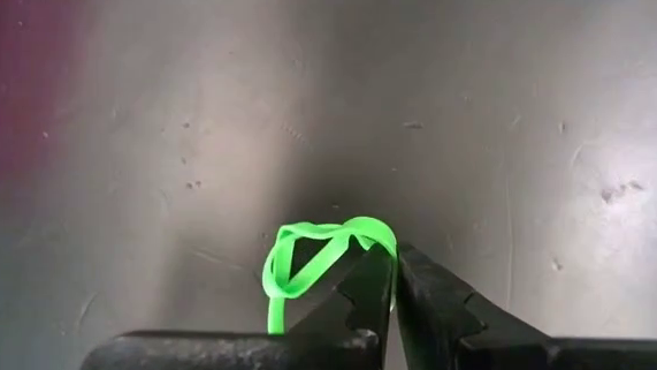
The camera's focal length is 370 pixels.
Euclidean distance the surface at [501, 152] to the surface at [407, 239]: 0.048 meters
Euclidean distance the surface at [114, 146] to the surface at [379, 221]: 0.093 meters
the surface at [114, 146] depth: 0.129 meters
